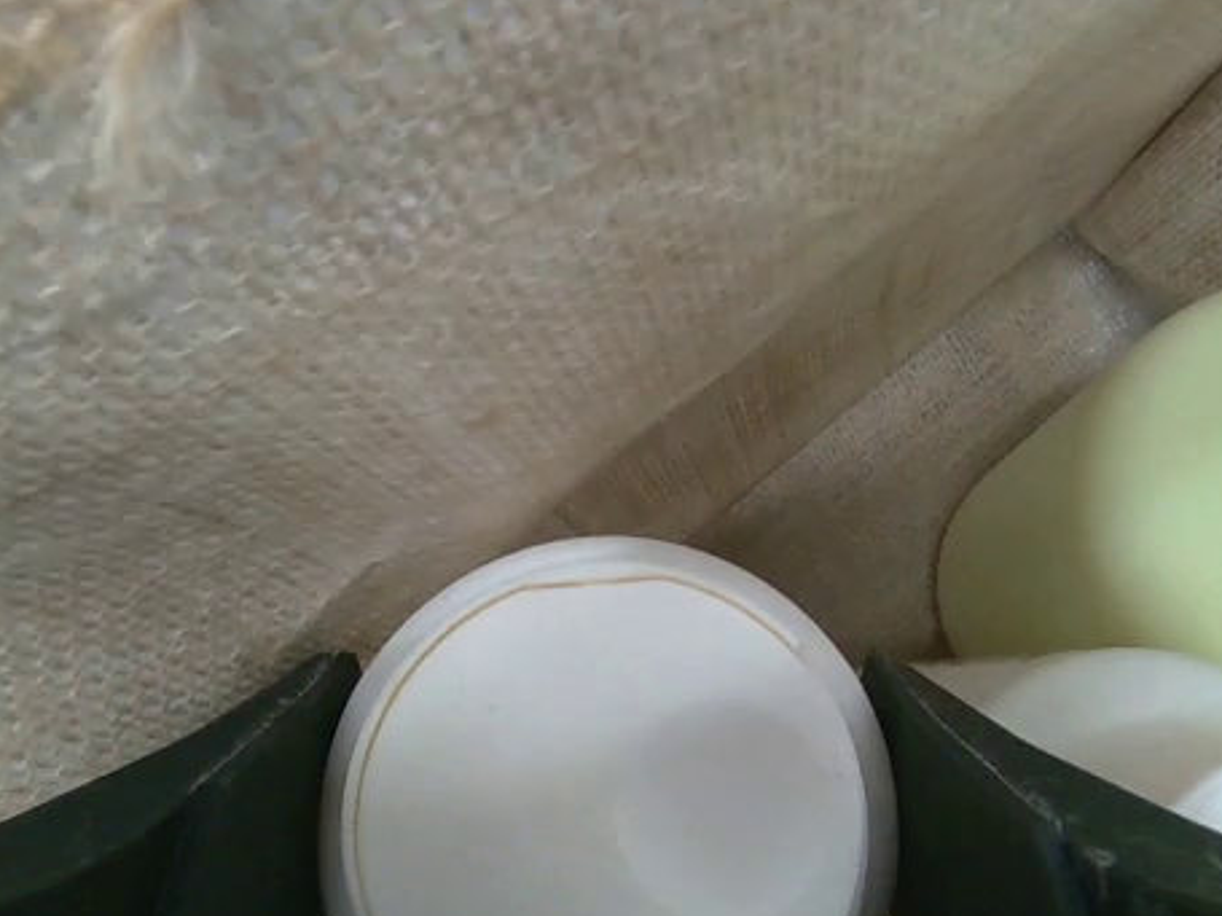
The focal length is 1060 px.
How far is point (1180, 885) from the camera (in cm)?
7.0
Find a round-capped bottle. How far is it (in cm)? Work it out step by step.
Pixel: (608, 710)
Edge pixels: (323, 838), (895, 838)
Size in the image = 895 − 323 = 572 px
True size ≈ 5.7 cm
Distance from the camera = focal length × true size / size in the image = 1060 × 5.7 / 572 = 10.6 cm
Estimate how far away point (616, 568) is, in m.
0.109
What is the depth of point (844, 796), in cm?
10.5
